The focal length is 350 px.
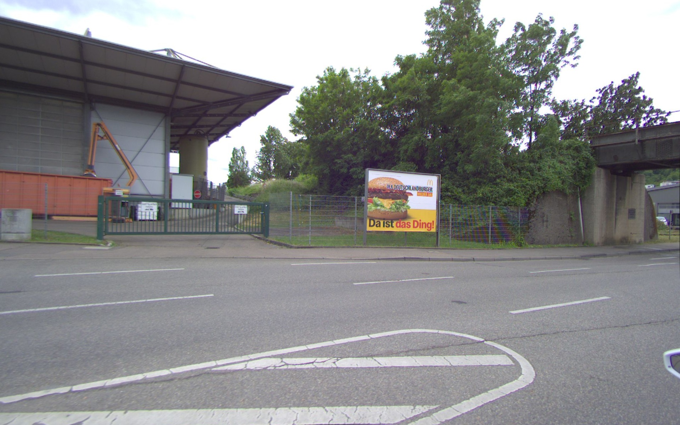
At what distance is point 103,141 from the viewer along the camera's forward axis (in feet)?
81.4

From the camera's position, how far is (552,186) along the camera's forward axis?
19.6 meters

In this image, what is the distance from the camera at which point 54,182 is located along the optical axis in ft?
68.0

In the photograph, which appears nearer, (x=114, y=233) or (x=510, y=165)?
(x=114, y=233)

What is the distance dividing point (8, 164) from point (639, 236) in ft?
137

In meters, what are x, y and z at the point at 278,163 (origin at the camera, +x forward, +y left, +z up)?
(69.57, 12.86, 9.92)

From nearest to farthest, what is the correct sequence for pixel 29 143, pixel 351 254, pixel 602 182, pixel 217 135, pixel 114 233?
pixel 351 254 → pixel 114 233 → pixel 602 182 → pixel 29 143 → pixel 217 135

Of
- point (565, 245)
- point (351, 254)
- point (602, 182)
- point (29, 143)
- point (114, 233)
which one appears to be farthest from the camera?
point (29, 143)

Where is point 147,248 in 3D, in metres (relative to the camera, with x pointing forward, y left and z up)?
(12.35, 6.92, -1.12)

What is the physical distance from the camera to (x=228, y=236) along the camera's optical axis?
16.9 meters

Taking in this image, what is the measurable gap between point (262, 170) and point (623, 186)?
56.7 m

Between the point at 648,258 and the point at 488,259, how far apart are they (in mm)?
7345

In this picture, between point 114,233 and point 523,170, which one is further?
point 523,170

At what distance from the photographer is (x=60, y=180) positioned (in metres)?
20.9

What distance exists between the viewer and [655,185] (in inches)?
2593

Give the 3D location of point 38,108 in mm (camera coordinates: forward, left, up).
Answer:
(22927, 20016, 6752)

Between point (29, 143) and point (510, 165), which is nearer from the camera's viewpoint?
point (510, 165)

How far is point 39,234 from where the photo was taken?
1360 centimetres

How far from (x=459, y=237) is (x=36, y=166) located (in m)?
27.1

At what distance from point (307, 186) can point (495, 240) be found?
2388 cm

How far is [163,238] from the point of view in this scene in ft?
49.1

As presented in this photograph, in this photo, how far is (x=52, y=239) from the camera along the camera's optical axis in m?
13.0

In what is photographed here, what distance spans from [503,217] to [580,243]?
203 inches
